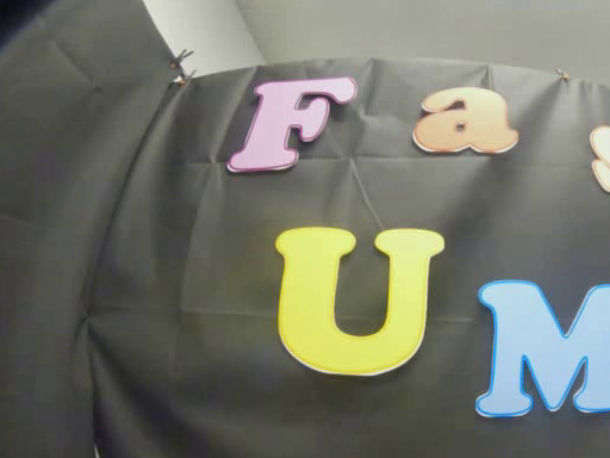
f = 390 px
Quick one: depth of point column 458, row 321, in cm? 63.4 centimetres
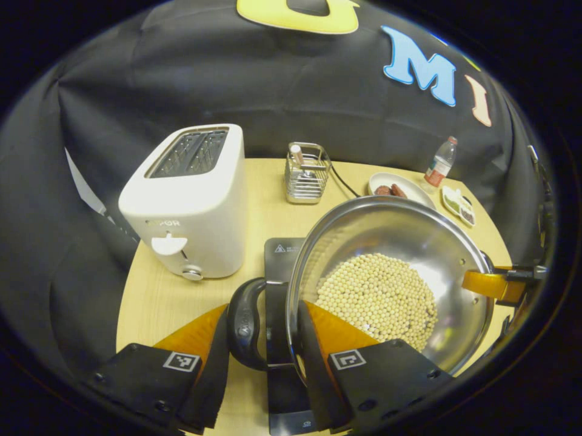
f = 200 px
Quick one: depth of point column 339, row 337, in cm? 8.7 centimetres
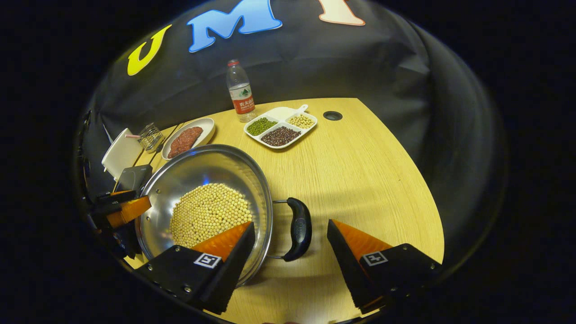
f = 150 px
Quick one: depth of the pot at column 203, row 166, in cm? 24.6 centimetres
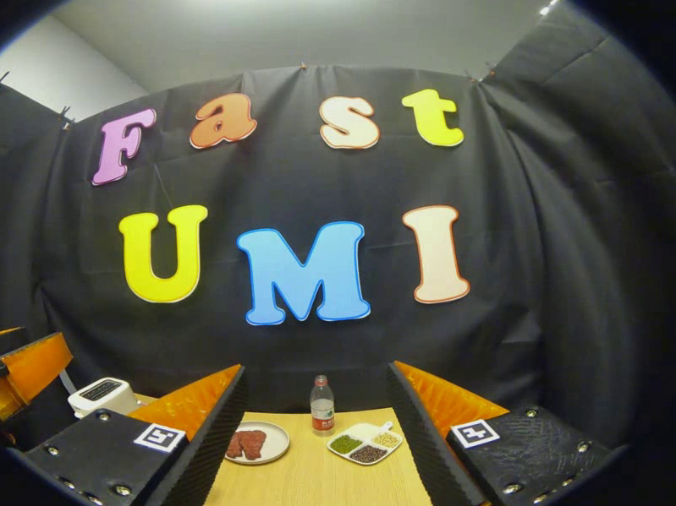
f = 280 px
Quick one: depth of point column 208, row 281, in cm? 70.5 centimetres
